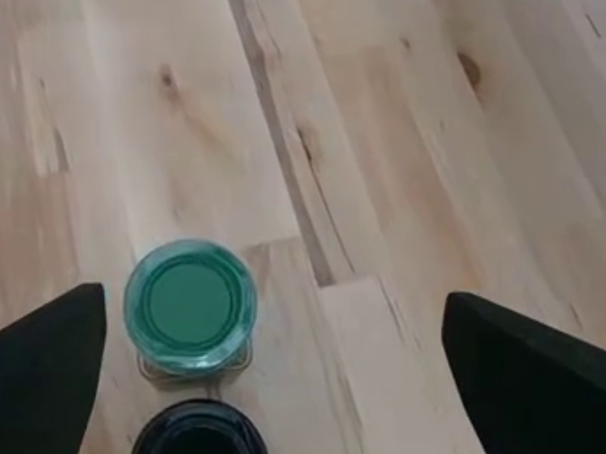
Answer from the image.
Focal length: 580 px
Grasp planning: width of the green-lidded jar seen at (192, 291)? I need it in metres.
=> Approximately 0.044 m.
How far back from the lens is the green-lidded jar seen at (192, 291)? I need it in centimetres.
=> The camera is 19.3 cm from the green-lidded jar seen at (192, 291).
